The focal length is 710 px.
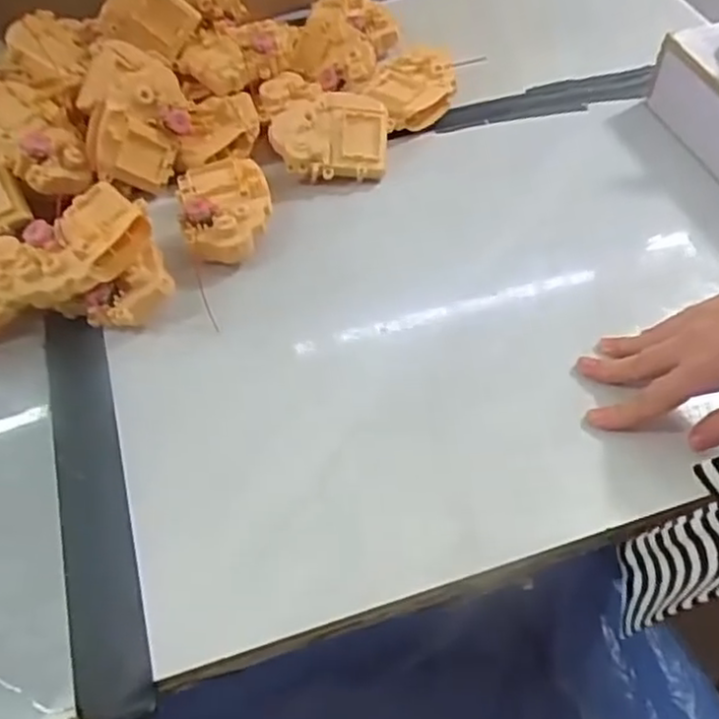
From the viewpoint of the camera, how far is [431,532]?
425mm

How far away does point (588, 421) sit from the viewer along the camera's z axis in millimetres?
469

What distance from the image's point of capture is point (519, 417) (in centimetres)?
47.8

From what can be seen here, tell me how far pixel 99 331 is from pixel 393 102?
323 mm

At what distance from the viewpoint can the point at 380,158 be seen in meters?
0.598

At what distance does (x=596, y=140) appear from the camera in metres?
0.640

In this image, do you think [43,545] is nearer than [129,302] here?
Yes

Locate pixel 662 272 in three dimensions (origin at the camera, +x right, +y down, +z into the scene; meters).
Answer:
(0.246, -0.071, 0.574)

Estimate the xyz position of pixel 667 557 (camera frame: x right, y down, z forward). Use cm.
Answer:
(17.2, 11.1, 39.4)

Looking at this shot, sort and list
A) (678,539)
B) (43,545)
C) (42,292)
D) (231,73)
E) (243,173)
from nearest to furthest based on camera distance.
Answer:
1. (678,539)
2. (43,545)
3. (42,292)
4. (243,173)
5. (231,73)

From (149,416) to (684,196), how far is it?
465 millimetres

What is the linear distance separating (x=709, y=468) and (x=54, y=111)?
0.535 m

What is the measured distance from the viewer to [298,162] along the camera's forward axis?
0.589 meters

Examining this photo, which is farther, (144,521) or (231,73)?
(231,73)

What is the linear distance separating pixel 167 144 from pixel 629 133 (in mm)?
412

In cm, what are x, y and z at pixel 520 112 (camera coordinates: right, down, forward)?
(15.3, -23.4, 67.1)

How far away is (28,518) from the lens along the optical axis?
0.438 meters

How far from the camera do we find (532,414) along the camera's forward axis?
478 mm

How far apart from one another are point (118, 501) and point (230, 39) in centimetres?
43.7

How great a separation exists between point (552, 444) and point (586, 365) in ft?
0.216

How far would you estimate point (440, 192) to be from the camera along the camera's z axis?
2.028ft

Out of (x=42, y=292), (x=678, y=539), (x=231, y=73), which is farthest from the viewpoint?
(x=231, y=73)

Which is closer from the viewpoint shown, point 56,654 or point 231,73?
point 56,654
